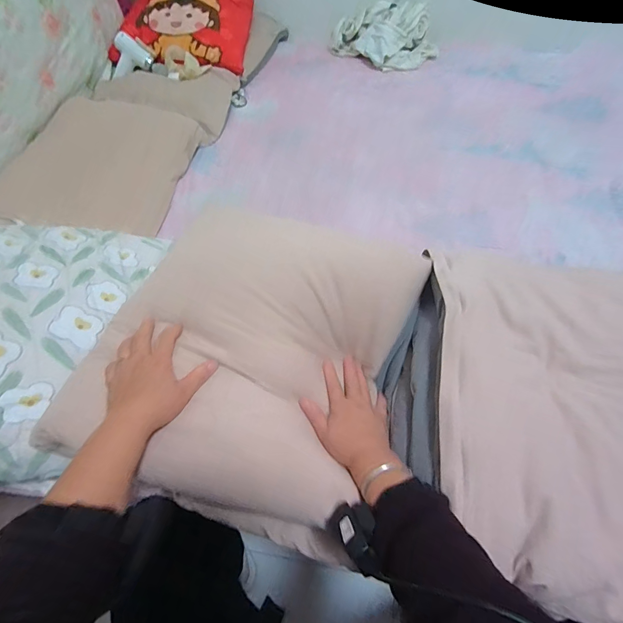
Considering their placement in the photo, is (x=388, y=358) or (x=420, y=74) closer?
(x=388, y=358)

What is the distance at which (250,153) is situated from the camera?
0.950 meters

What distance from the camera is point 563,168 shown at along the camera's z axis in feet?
2.781

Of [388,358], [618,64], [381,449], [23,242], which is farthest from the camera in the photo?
[618,64]

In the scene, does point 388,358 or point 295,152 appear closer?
point 388,358

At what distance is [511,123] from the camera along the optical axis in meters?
0.964

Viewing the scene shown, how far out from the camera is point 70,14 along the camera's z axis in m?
0.909

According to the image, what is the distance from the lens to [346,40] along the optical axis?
1.163 m

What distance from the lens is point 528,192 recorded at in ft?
2.630

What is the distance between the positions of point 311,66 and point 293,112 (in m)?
0.264

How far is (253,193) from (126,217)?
296 millimetres

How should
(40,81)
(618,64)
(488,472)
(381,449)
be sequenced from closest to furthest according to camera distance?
(488,472) < (381,449) < (40,81) < (618,64)

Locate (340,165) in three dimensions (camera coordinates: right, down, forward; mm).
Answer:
(76, -384, 908)

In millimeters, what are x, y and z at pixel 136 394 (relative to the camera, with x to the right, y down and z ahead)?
(-200, 95, 404)

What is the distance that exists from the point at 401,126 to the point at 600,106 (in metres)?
0.555

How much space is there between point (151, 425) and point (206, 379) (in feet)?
0.274

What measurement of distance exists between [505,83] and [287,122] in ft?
2.238

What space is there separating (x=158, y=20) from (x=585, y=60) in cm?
131.5

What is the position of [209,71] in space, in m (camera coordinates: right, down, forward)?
(-0.312, -0.736, 1.066)

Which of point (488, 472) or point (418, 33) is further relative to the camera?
point (418, 33)

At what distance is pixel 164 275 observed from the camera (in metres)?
0.547

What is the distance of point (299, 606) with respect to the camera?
0.825 meters

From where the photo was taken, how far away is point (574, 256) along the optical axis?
70.9 cm
